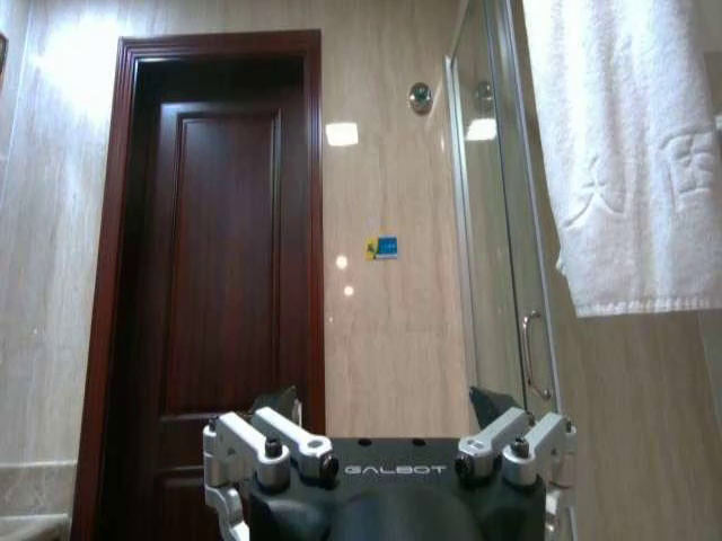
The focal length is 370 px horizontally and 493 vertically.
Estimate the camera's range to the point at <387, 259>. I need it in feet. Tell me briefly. Maybe 4.1 feet.
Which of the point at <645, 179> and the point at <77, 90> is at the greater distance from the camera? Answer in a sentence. It's the point at <77, 90>.
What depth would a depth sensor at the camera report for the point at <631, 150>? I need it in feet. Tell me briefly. 1.9 feet from the camera.
